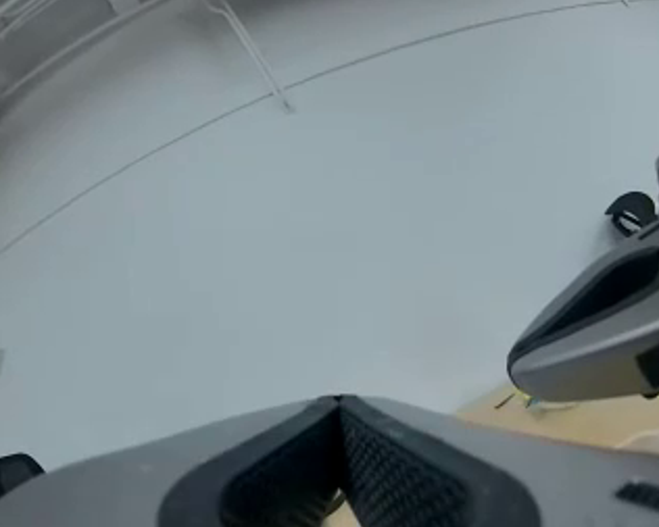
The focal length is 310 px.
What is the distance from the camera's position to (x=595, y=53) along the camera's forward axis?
1.21m

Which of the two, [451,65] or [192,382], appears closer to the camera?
[192,382]

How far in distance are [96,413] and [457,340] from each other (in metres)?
1.30

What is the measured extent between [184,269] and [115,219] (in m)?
0.39

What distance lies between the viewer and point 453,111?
1147mm

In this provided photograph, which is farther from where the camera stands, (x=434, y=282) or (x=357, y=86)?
(x=357, y=86)

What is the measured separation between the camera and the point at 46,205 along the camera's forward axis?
3.722 feet

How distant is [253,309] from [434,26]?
1535 mm

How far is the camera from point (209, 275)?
104.4 centimetres

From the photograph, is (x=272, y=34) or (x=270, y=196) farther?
(x=272, y=34)

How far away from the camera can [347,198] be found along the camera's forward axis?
108.3 cm

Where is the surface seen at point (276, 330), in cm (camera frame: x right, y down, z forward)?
(-17.1, 21.7, 99.9)

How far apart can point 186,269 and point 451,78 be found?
1.33m

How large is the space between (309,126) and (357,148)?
21.4 cm

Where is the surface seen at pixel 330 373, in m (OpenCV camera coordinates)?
(0.004, 0.349, 0.966)

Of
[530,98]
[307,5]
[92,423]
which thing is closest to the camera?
[92,423]

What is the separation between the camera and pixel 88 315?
1029 millimetres

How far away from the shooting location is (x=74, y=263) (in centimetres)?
107.3

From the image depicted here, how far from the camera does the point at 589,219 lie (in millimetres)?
1023

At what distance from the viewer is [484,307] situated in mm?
986

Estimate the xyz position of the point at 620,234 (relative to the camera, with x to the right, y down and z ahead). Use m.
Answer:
(1.173, -0.103, 1.001)

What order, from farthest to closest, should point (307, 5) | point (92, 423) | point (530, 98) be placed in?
point (307, 5), point (530, 98), point (92, 423)

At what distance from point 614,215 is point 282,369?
1254 millimetres
